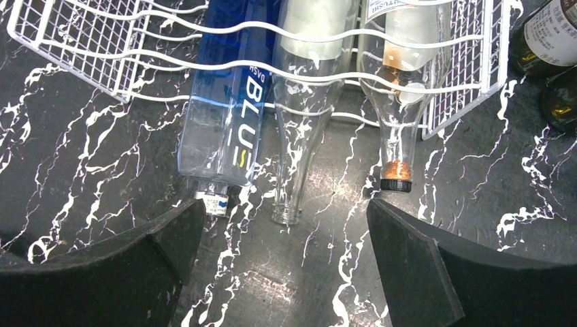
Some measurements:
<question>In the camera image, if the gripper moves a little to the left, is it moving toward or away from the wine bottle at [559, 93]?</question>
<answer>Away from</answer>
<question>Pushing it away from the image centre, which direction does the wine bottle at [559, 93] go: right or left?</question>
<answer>Right</answer>
